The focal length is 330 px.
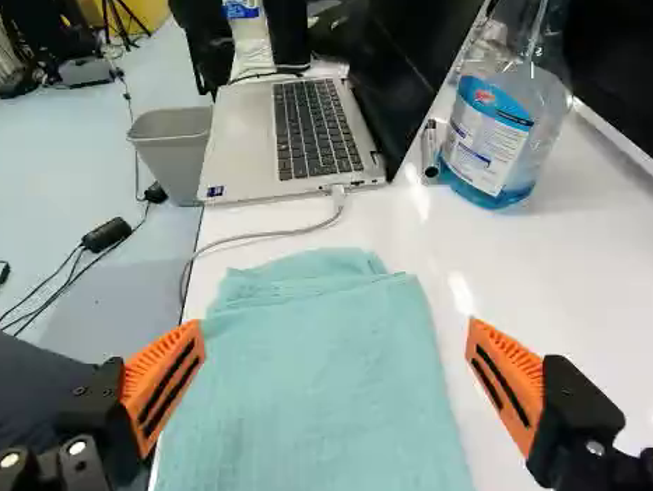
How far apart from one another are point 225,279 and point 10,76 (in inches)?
147.81

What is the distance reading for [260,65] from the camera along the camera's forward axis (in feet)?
2.058

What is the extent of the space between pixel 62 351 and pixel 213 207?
115.8 centimetres

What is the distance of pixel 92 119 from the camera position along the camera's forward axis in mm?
2306

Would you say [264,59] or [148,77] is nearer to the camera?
[264,59]

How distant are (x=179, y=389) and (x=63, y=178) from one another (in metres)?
2.219

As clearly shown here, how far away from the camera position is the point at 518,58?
28.3 centimetres

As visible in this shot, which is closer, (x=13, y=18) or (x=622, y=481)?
(x=622, y=481)

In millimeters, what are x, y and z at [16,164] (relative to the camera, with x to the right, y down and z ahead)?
(-1845, -480, 1983)

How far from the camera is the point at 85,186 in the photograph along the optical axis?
1776 millimetres

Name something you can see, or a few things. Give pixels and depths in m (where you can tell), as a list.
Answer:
- marker (428, 150): 0.426 m
- open laptop (316, 136): 0.460 m
- pale cable (297, 231)
- towel (323, 430): 0.220 m

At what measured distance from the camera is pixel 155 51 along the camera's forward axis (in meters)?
3.195

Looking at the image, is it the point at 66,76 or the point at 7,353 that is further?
the point at 66,76

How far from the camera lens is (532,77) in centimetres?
28.2

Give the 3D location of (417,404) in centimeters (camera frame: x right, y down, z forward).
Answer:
(6.3, 11.1, 22.9)

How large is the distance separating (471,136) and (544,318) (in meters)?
0.184

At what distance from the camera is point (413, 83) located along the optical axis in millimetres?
371

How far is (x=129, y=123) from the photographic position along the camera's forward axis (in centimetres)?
222.9
